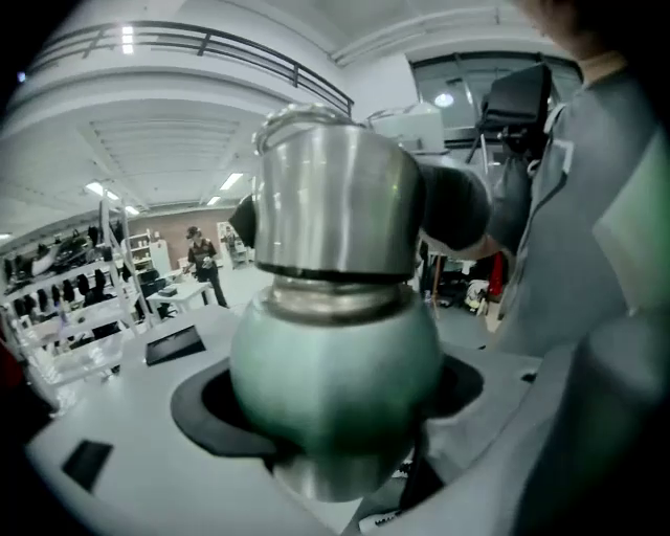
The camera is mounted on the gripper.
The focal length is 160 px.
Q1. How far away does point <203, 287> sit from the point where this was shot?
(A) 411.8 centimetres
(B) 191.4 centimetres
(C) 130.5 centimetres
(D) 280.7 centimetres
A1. B

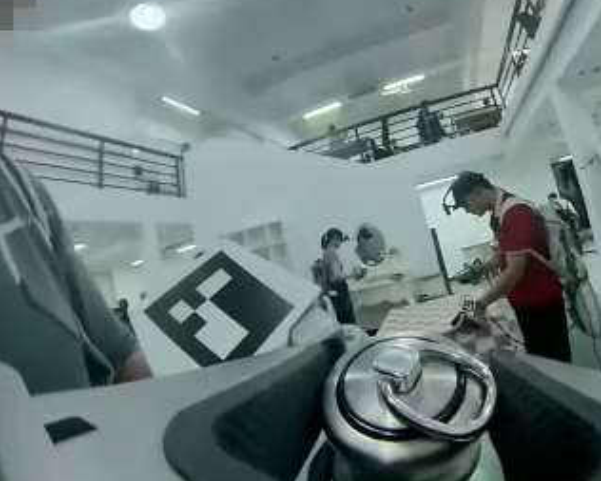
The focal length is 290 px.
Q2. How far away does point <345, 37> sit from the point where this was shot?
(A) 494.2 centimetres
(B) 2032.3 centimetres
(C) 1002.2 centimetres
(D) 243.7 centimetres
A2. A

